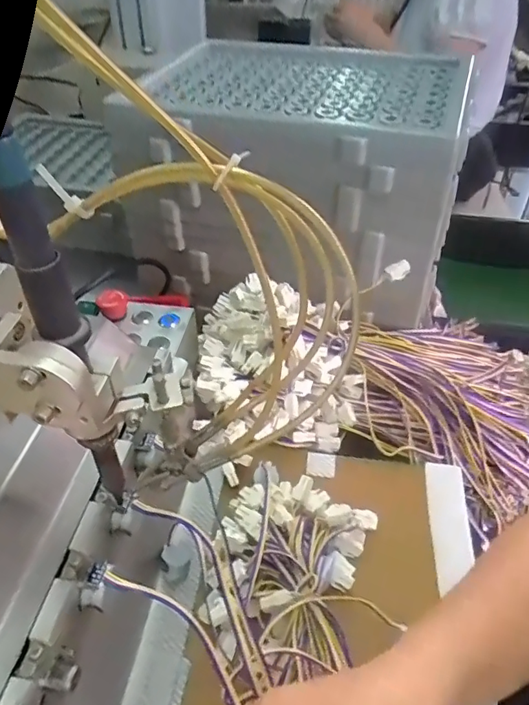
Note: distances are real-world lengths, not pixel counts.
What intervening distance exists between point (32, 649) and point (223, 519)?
0.698 feet

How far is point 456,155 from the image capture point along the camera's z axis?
0.54 m

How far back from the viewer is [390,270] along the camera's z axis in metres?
0.53

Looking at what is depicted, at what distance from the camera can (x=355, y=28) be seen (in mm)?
1162

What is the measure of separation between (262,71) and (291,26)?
1.619 ft

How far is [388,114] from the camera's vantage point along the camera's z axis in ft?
1.88

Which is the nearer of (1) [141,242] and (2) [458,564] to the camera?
(2) [458,564]

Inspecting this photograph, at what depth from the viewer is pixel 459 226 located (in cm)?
128.7

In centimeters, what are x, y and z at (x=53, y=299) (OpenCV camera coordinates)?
(-8.1, -2.1, 20.0)

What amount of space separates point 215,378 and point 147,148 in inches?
11.64

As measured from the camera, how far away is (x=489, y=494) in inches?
22.03

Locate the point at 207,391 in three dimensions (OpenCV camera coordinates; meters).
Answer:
(-0.056, 0.038, 0.508)

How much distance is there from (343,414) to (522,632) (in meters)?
0.28

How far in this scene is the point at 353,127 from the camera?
518 mm

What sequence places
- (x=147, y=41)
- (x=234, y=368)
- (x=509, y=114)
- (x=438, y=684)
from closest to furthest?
1. (x=438, y=684)
2. (x=234, y=368)
3. (x=147, y=41)
4. (x=509, y=114)

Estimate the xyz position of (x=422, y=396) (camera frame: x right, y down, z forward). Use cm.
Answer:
(17.1, 4.8, 56.1)

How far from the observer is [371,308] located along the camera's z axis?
2.238 feet

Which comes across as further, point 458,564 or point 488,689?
point 458,564

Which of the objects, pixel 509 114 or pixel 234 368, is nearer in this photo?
pixel 234 368

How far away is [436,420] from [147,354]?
13.23 inches

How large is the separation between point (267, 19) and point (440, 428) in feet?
3.21

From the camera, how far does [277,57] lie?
0.72 m

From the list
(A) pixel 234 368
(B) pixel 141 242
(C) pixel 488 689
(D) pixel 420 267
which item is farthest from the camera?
(B) pixel 141 242
